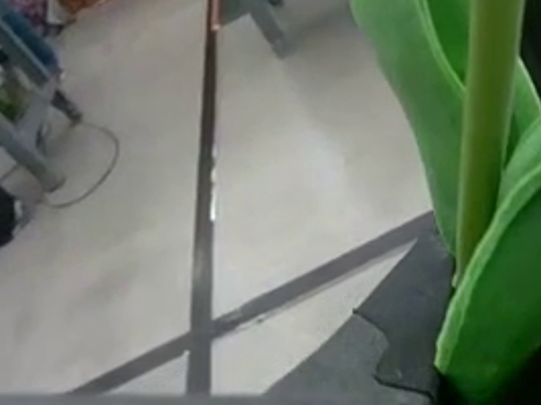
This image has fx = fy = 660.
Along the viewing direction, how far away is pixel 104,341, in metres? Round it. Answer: 2.15
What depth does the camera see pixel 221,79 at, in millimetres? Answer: 3029
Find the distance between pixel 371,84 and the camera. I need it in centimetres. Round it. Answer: 237
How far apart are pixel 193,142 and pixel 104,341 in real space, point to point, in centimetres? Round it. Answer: 90
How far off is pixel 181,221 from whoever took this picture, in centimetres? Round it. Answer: 238
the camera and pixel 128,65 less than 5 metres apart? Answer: yes
